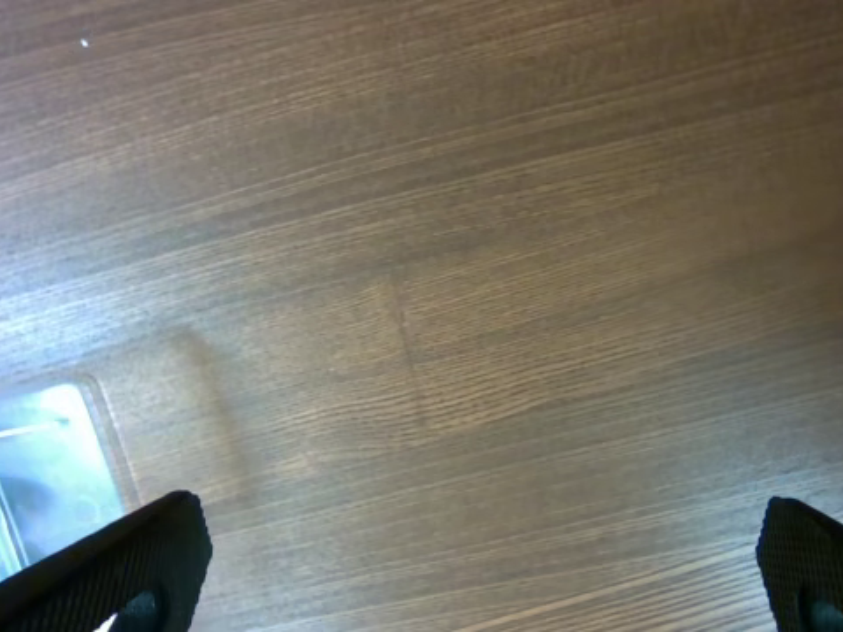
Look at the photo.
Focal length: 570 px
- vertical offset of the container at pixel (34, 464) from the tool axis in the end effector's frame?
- down by 0.153 m
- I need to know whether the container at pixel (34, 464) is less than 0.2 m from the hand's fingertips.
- nope
